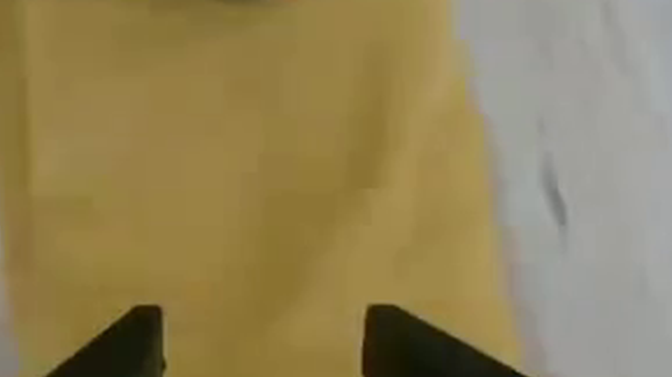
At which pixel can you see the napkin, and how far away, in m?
[233, 178], 0.185 m

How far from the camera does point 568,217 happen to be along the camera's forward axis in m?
0.21

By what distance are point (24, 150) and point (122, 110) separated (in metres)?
0.03

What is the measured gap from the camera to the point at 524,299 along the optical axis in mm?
201

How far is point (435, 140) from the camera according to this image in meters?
0.20

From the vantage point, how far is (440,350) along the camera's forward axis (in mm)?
92

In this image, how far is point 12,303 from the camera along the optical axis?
170mm

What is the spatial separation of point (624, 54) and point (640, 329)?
0.234 feet

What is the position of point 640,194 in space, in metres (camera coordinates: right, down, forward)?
(0.076, 0.002, 0.212)

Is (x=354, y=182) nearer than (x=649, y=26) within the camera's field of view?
Yes

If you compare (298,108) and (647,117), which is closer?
(298,108)

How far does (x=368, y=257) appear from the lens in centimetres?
19.0

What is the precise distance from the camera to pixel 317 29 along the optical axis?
195mm

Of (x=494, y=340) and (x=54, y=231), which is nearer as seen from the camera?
(x=54, y=231)

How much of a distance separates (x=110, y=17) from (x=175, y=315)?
0.08 metres

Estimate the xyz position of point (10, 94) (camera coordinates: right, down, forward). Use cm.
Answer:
(-8.0, -2.3, 17.5)

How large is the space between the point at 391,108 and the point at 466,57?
0.03m

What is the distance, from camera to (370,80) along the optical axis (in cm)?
19.6
